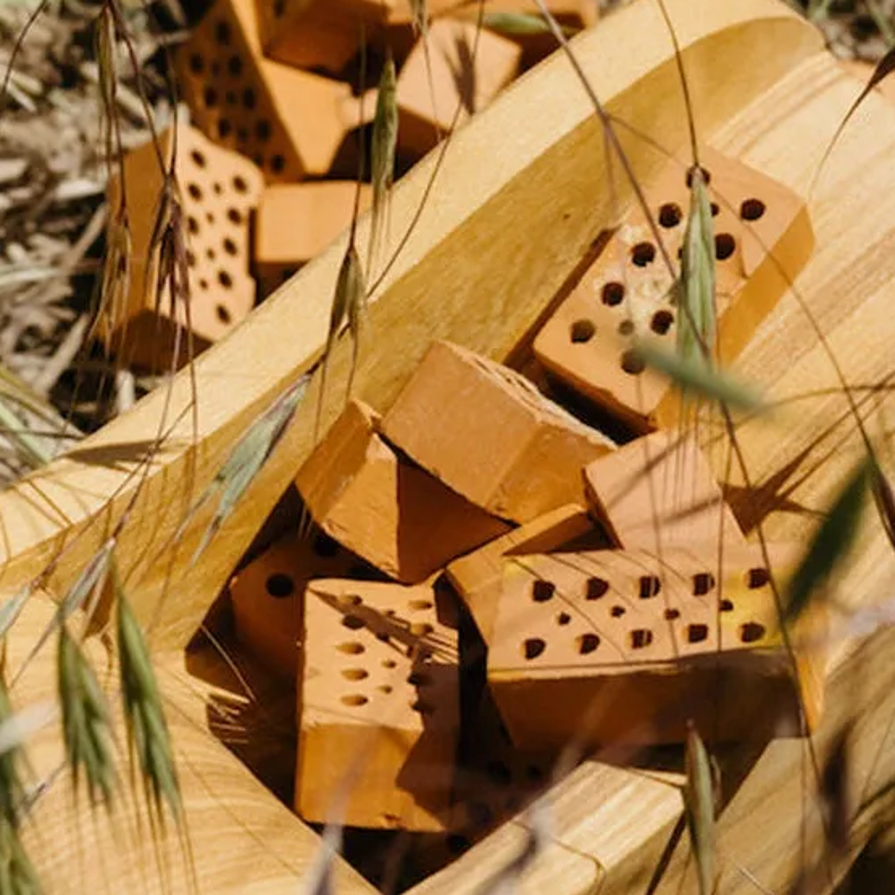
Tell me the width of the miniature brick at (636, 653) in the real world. 1.1 inches
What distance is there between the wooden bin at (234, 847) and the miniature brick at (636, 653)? 2.6 inches
